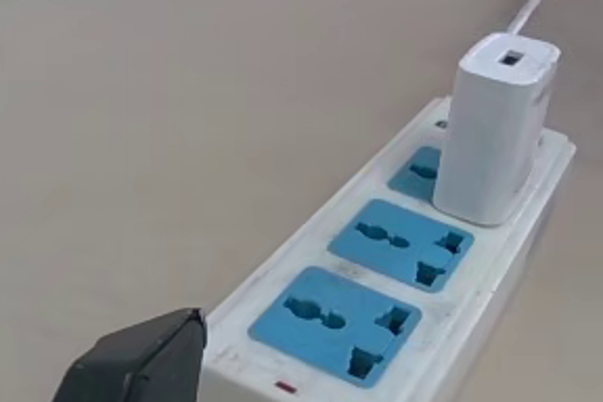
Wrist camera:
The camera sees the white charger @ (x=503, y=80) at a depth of 9 in.
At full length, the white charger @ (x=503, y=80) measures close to 2 in.
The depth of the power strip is 8 in.
